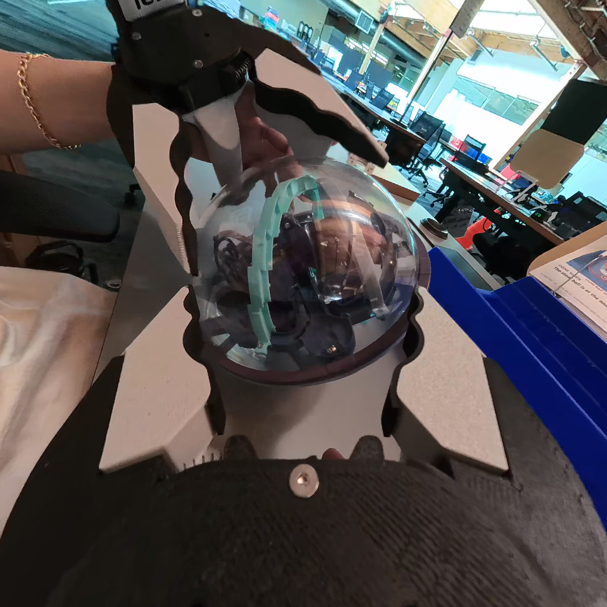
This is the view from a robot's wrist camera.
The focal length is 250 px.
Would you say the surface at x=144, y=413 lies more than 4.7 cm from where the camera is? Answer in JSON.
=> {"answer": true}
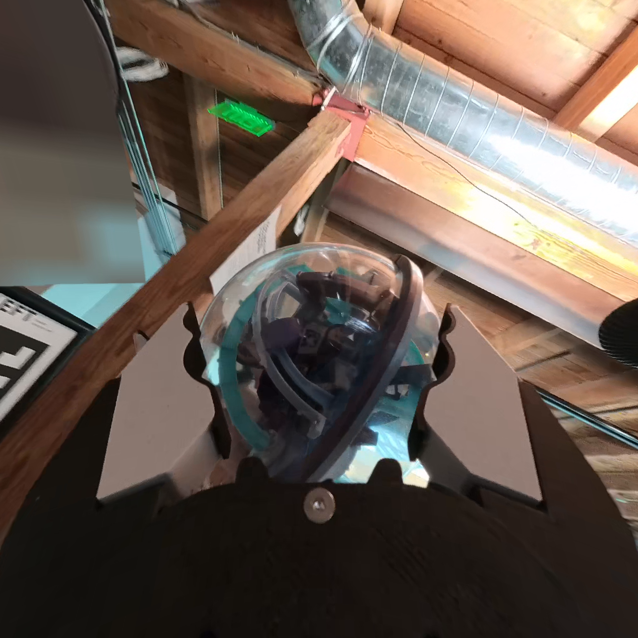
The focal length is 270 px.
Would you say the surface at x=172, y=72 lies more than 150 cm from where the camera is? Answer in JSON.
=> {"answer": true}
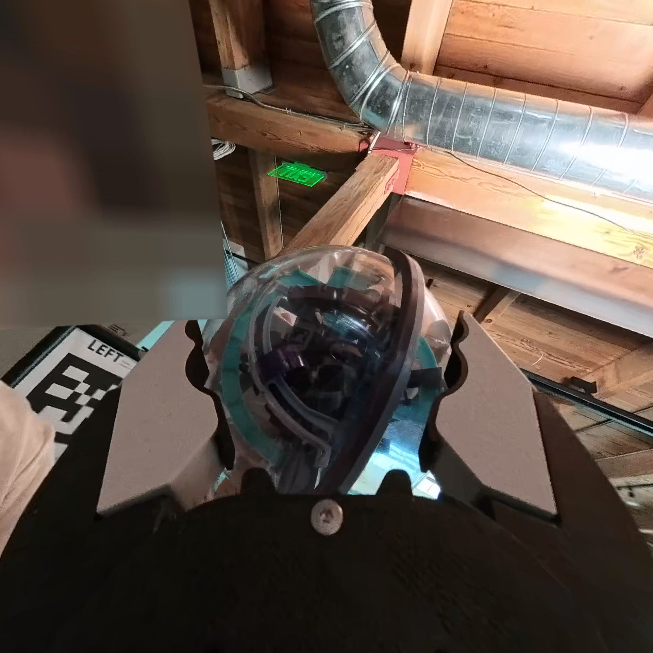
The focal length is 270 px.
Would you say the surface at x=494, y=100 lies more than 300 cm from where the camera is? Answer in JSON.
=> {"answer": false}
